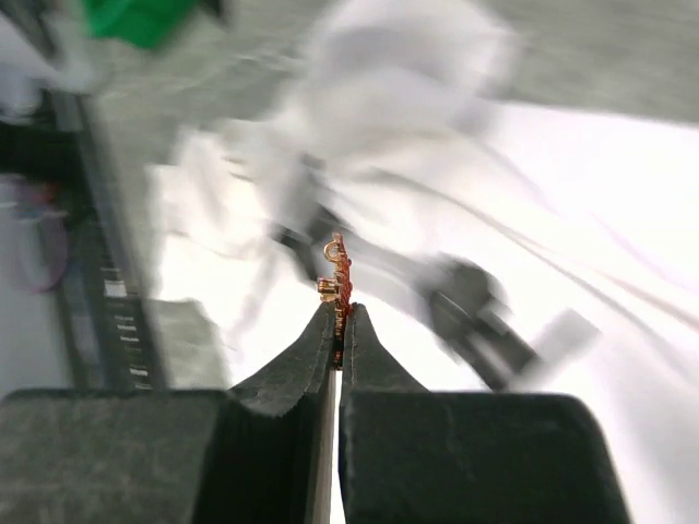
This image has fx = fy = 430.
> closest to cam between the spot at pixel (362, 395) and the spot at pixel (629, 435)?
The spot at pixel (362, 395) is closer to the camera.
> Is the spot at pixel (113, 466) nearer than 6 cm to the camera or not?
Yes.
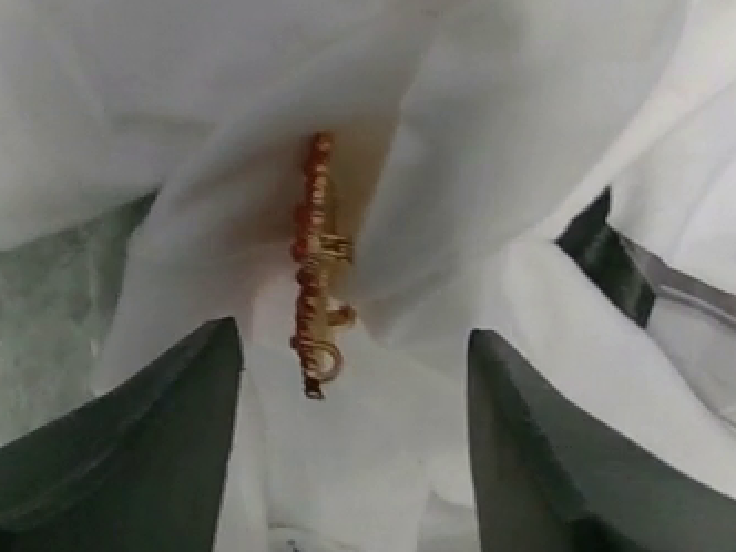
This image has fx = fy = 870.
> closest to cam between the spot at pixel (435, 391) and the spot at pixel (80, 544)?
The spot at pixel (80, 544) is closer to the camera.
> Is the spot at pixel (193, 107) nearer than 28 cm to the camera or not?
Yes.
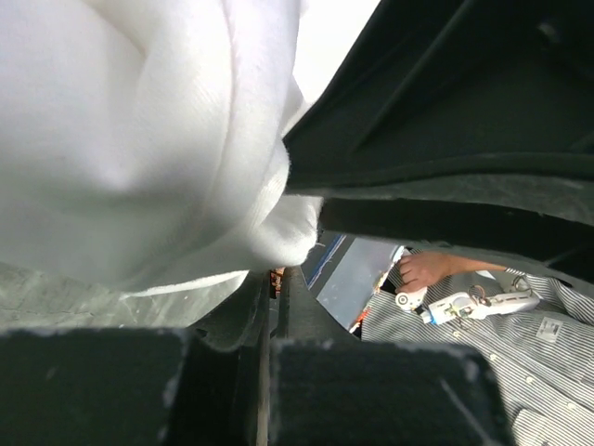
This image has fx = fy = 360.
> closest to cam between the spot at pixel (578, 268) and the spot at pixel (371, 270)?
The spot at pixel (578, 268) is closer to the camera.
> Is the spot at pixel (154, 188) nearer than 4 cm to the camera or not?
No.
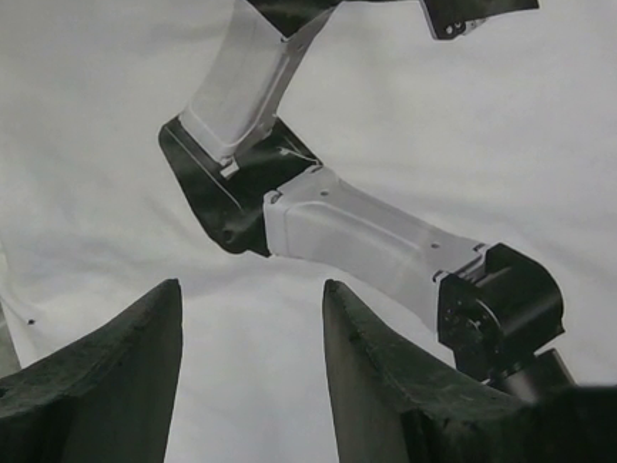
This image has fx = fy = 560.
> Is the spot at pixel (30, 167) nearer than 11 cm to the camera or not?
No.
